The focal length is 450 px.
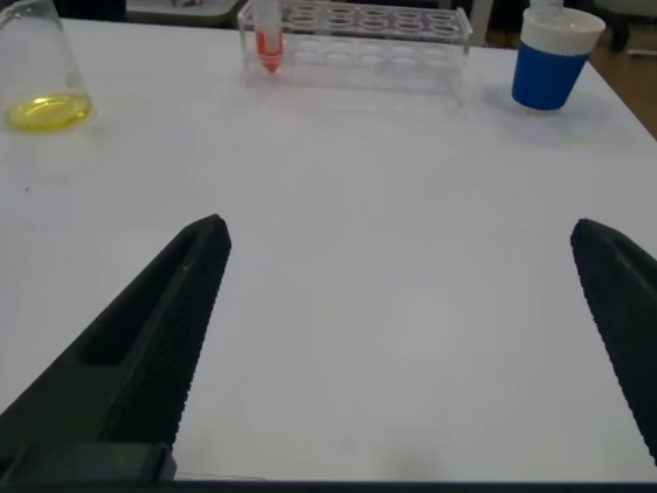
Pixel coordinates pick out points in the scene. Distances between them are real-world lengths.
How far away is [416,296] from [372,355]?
5.5 cm

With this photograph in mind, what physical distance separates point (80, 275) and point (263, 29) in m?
0.313

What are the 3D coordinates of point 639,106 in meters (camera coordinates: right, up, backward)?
(1.552, 0.700, -2.072)

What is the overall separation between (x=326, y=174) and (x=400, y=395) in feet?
0.695

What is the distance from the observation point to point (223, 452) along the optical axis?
224mm

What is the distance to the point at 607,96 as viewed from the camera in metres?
0.505

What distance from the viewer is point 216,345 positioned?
0.881ft

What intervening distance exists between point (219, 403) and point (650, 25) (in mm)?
3992

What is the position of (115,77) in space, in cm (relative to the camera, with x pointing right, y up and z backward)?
(-24.0, 19.2, -52.5)

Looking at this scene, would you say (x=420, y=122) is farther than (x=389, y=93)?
No

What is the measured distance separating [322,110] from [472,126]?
15.9 cm

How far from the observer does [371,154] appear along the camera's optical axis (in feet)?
1.364

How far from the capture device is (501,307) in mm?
285

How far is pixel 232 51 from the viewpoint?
58.4 centimetres

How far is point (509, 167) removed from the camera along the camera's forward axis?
0.400m

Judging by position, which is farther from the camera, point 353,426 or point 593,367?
point 593,367

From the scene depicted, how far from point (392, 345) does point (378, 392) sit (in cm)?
3.2

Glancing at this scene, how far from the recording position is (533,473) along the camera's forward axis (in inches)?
8.35

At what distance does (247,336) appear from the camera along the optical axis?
10.75 inches

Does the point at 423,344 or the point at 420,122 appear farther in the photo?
the point at 420,122

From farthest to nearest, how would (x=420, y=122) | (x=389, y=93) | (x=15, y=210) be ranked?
(x=389, y=93) > (x=420, y=122) > (x=15, y=210)

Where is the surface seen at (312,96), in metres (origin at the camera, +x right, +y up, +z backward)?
(-0.016, 0.166, -0.497)

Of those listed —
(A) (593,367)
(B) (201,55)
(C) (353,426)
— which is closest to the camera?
(C) (353,426)
